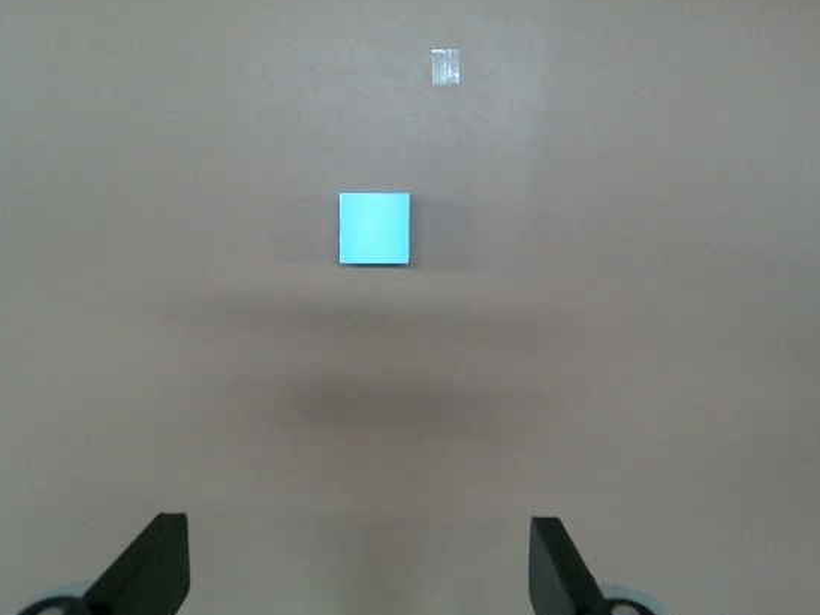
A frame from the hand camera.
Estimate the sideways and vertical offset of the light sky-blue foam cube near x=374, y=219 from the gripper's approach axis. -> 1.1 cm to the left and 10.9 cm up
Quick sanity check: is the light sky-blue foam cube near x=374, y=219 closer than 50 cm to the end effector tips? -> yes
